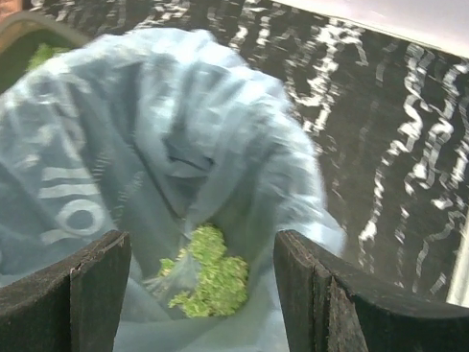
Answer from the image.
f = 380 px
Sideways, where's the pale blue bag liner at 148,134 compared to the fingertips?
1.4 inches to the left.

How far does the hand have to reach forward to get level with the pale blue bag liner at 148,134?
Approx. 5.2 inches.

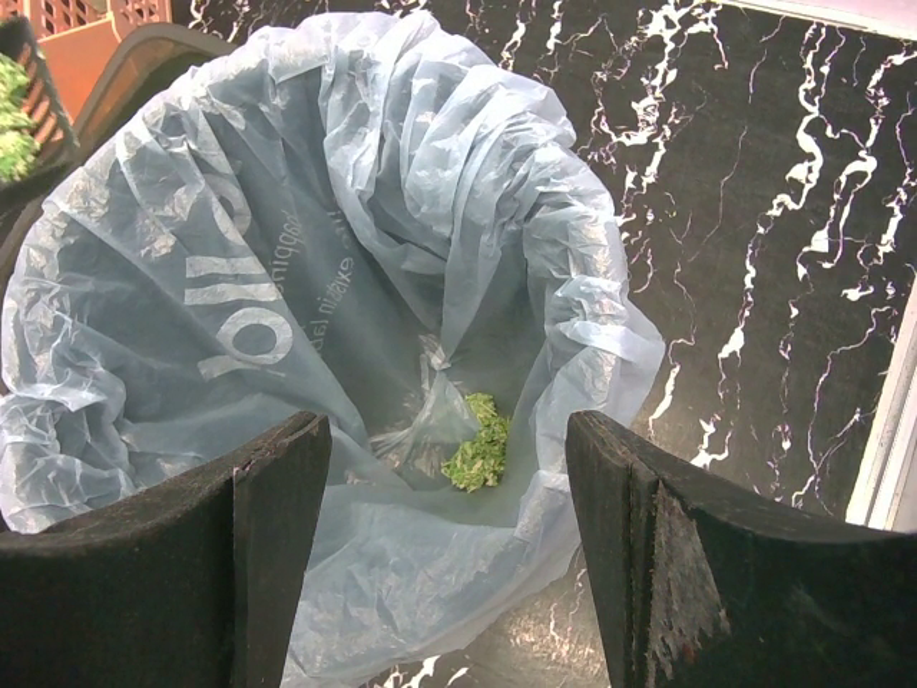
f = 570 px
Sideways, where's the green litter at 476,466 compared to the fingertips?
0.9 inches to the right.

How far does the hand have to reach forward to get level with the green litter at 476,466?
Approx. 4.8 inches.

